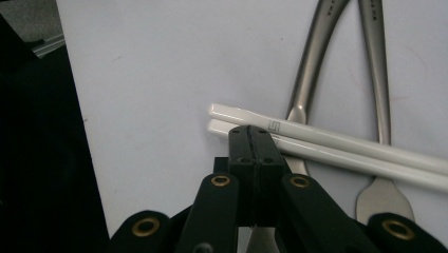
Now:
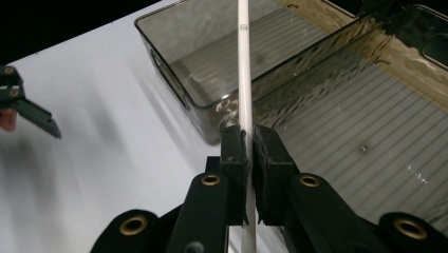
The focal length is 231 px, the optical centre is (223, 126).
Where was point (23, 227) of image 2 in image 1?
out of view
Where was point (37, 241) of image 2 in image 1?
out of view
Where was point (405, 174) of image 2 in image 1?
out of view
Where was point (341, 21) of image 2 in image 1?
out of view
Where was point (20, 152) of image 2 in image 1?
out of view
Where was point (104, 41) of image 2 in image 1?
out of view
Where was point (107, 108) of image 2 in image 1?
out of view
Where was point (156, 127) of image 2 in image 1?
out of view
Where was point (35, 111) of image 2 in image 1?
moved
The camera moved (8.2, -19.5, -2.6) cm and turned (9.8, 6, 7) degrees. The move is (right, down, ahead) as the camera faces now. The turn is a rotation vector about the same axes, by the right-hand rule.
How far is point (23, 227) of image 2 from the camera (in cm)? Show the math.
Match in image 1: out of view, so can't triangulate
Depth ≈ 23.0 cm
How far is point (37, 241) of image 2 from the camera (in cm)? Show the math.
Match in image 1: out of view, so can't triangulate
Depth ≈ 22.1 cm
